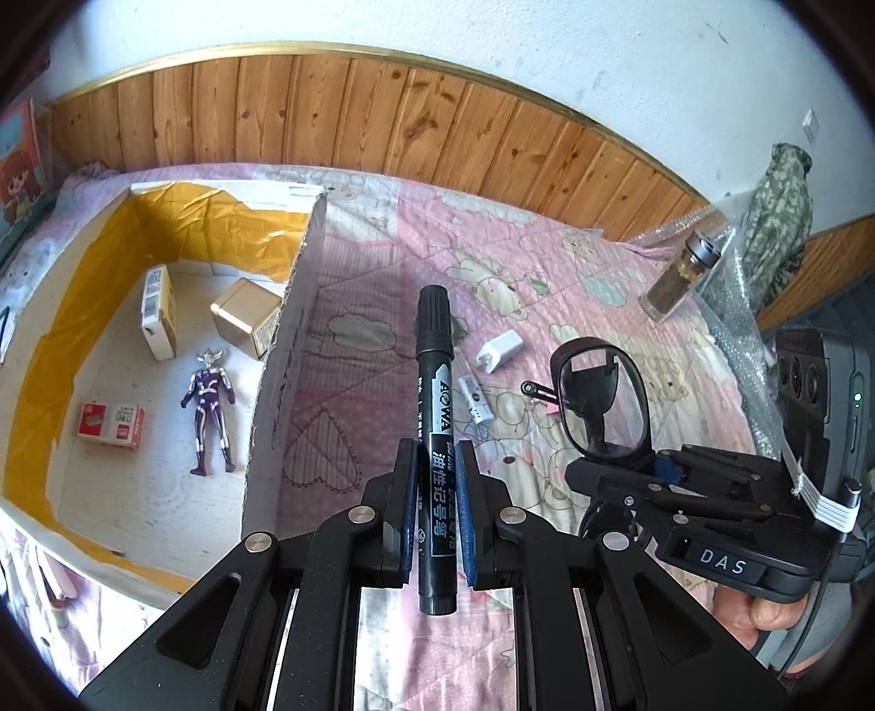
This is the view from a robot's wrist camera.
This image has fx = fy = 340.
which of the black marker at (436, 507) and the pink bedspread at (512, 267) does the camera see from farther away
pink bedspread
